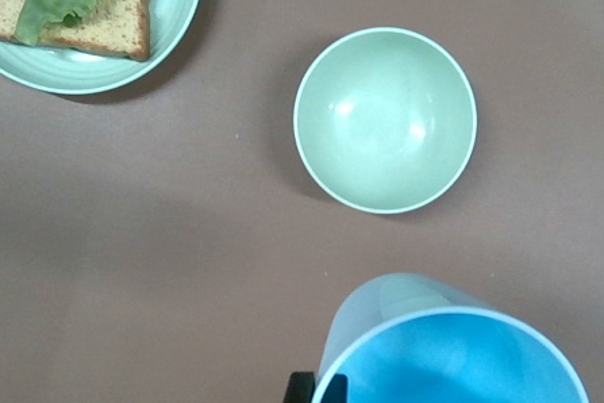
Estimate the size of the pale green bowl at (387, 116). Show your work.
Real span ≈ 13.5 cm
Opposite edges: (385, 27), (385, 212)
Apparent span = 212 - 27 = 185 px
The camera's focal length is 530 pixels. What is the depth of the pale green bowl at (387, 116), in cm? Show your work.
Distance = focal length · real span / apparent span = 530 · 13.5 / 185 = 38.7 cm
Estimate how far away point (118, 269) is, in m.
0.43
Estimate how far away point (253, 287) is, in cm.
44.0
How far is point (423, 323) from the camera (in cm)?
21.1
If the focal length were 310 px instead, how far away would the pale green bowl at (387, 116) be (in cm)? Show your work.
Distance = focal length · real span / apparent span = 310 · 13.5 / 185 = 22.6 cm
